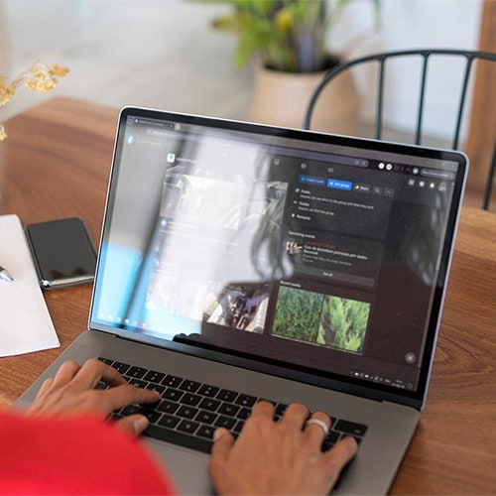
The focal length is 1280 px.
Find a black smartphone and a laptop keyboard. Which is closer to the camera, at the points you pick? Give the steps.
Black smartphone: pixel (62, 252), depth ≈ 150.9 cm
Laptop keyboard: pixel (201, 409), depth ≈ 124.1 cm
Compare the depths: 124.1 < 150.9
Answer: laptop keyboard
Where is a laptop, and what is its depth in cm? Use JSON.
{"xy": [272, 282], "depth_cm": 129.0}
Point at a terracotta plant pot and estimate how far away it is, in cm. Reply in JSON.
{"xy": [296, 99], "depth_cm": 310.3}
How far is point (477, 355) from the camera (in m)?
1.326
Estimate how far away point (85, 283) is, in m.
1.461
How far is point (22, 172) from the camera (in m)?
1.713
